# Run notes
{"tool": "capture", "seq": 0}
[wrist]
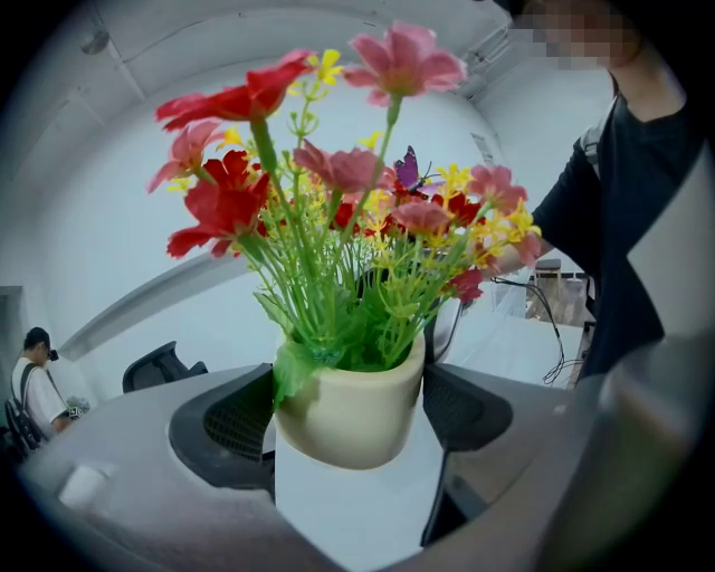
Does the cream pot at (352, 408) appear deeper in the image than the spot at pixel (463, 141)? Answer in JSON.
{"result": false}
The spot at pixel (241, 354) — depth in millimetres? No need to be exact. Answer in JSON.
{"result_mm": 841}
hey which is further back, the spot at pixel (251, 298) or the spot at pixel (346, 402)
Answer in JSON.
{"result": "spot at pixel (251, 298)"}
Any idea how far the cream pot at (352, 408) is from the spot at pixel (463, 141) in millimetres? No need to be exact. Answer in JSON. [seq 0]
{"result_mm": 2257}
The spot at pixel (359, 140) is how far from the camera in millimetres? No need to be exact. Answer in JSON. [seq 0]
{"result_mm": 900}
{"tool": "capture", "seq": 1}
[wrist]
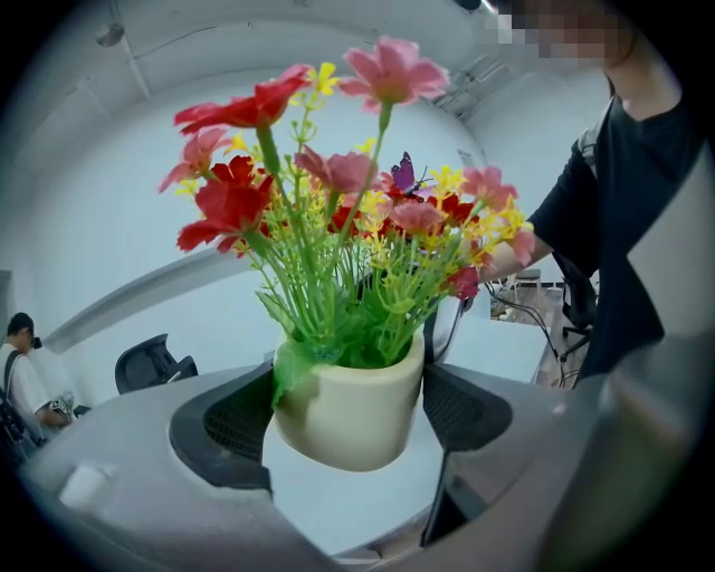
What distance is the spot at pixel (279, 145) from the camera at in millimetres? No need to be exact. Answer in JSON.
{"result_mm": 832}
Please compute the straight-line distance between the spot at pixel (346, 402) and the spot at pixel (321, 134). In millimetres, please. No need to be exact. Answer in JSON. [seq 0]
{"result_mm": 1227}
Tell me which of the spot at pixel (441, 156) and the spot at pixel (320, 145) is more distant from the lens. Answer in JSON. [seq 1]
{"result": "spot at pixel (441, 156)"}
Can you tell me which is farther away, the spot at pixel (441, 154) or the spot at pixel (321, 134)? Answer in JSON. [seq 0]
{"result": "spot at pixel (441, 154)"}
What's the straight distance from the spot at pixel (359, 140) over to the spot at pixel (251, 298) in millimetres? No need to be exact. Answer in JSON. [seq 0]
{"result_mm": 1177}
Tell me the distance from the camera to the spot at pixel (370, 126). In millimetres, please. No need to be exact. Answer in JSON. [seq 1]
{"result_mm": 1095}
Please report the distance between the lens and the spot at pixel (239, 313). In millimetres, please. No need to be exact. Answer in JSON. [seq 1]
{"result_mm": 880}
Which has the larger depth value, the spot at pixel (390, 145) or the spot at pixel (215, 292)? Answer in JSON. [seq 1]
{"result": "spot at pixel (390, 145)"}
